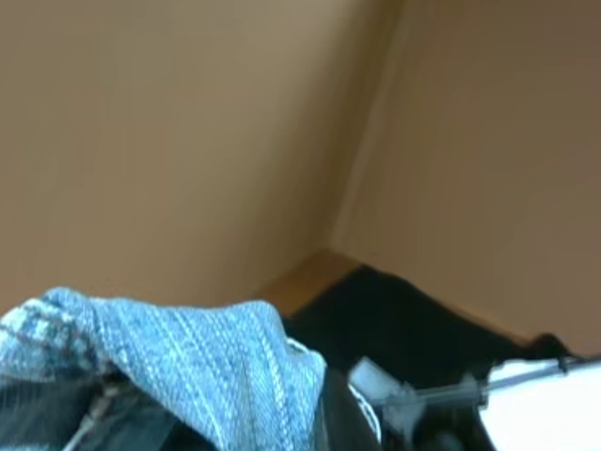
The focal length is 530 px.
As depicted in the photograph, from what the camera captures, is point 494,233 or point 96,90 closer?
point 96,90

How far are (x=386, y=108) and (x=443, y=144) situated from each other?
0.406 feet

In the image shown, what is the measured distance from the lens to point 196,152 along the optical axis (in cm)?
63.6

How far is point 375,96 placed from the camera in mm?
963

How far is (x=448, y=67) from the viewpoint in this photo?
0.902 meters

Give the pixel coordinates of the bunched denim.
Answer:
(131, 386)

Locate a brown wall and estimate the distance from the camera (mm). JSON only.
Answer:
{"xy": [82, 77], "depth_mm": 465}

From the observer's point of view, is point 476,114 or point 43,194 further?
point 476,114

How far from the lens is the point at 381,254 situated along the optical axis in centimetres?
106.0

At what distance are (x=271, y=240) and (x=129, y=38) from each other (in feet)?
1.531

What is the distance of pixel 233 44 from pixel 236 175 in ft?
0.609

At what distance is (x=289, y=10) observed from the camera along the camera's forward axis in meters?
0.657

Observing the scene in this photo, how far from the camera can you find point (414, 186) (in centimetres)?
98.9

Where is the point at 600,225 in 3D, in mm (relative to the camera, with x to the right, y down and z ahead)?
(476, -1, 856)

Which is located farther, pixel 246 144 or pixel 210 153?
pixel 246 144

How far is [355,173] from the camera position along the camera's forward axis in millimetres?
1041

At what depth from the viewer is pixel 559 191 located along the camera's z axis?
2.855 ft

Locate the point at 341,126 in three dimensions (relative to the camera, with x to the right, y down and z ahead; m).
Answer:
(0.069, -0.171, 0.910)
